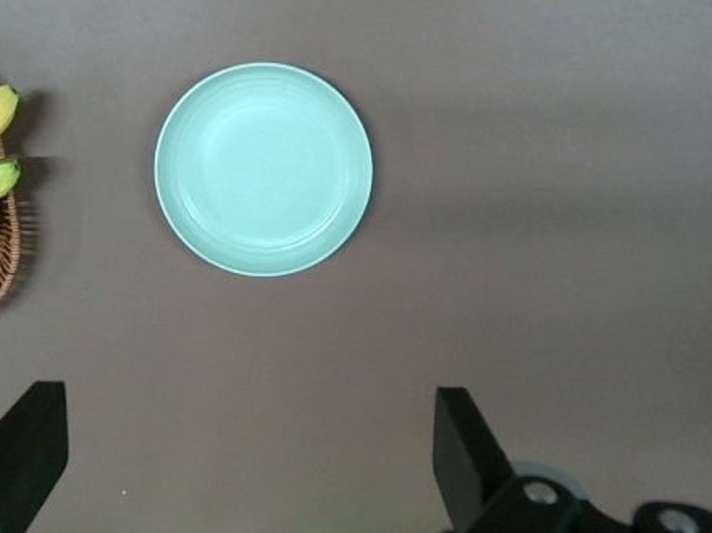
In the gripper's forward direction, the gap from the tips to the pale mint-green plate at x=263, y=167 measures 43.2 centimeters.
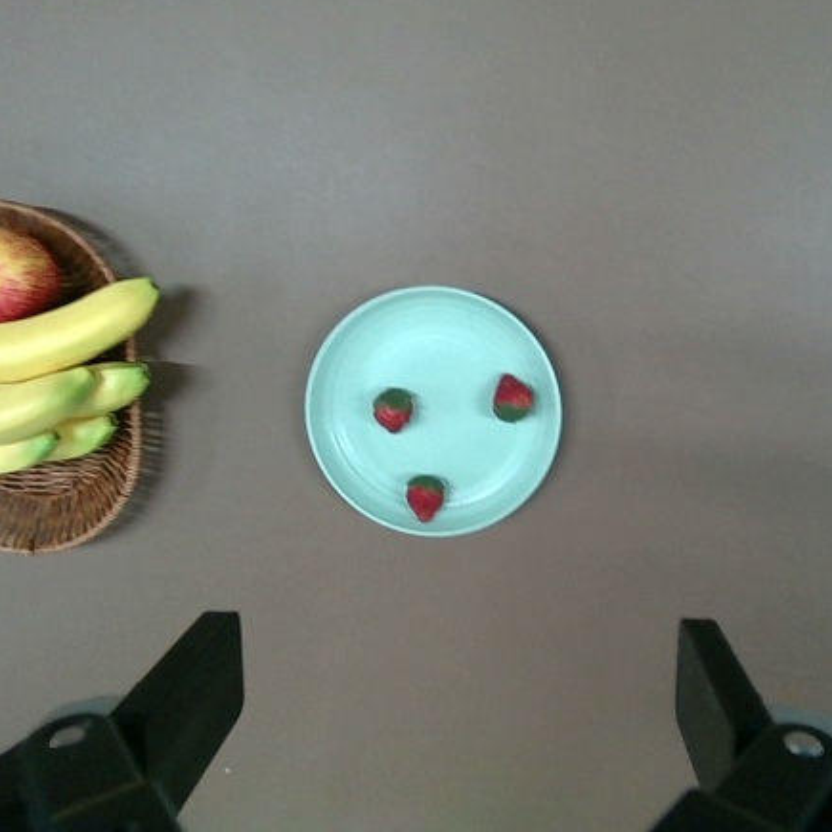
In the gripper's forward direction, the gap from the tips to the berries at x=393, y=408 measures 40.3 centimeters.
